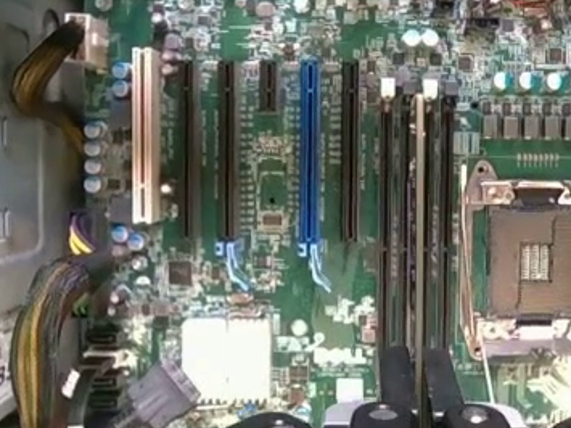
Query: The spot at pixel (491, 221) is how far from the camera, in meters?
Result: 0.312 m
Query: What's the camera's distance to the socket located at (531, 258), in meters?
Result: 0.312 m
